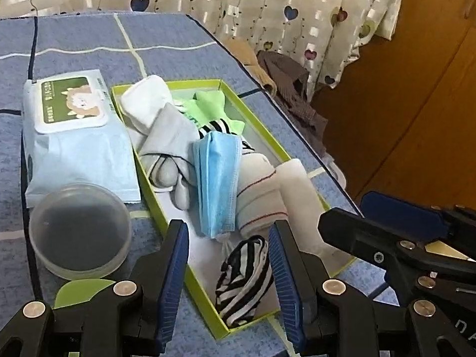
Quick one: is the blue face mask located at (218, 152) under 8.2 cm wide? Yes.
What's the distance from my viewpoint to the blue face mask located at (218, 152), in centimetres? ~23.8 cm.
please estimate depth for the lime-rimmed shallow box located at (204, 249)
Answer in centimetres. ~24.7 cm.
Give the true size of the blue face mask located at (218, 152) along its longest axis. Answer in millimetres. ~86 mm.
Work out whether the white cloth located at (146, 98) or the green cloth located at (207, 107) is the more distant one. The green cloth.
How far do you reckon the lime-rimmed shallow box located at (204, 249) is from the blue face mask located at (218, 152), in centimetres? ~8.2 cm.
